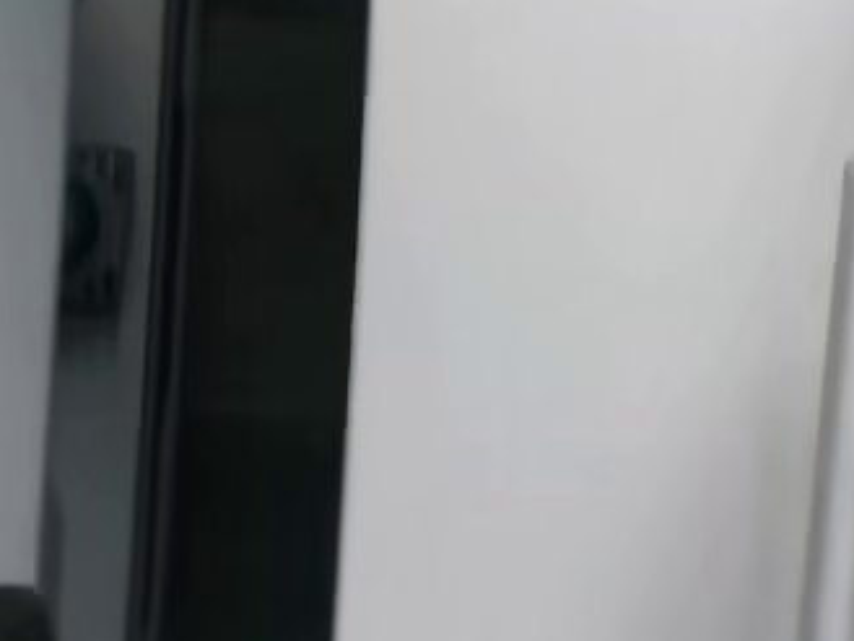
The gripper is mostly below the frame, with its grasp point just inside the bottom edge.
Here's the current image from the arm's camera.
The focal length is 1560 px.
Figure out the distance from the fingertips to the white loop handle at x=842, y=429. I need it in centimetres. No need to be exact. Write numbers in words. twelve centimetres
